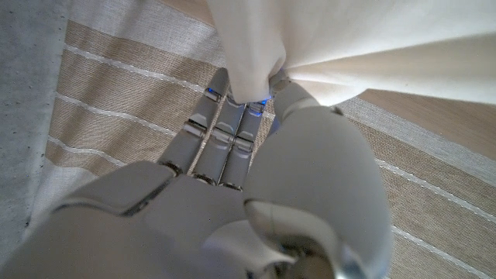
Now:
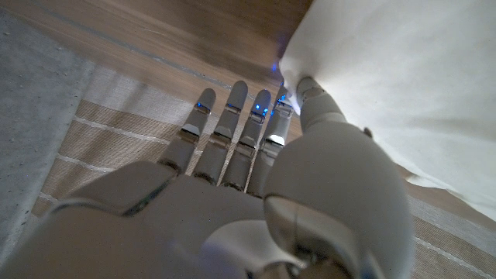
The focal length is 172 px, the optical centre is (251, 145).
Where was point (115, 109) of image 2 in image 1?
[110, 34]
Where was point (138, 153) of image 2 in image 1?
[144, 94]
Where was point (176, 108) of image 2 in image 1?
[186, 33]
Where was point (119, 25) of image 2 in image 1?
out of view
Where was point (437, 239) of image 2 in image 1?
out of view
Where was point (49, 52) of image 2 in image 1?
out of view
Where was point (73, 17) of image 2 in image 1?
out of view
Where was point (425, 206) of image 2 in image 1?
out of view
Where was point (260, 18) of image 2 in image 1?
out of view
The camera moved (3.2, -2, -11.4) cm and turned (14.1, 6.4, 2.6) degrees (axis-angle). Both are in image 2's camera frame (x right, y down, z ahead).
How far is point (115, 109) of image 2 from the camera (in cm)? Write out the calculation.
Match in image 1: (110, 34)
Lens distortion: small, but non-square pixels can throw off triangulation
Estimated depth ~ 49.5 cm
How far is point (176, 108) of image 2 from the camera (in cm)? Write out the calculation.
Match in image 1: (186, 33)
Lens distortion: small, but non-square pixels can throw off triangulation
Estimated depth ~ 49.9 cm
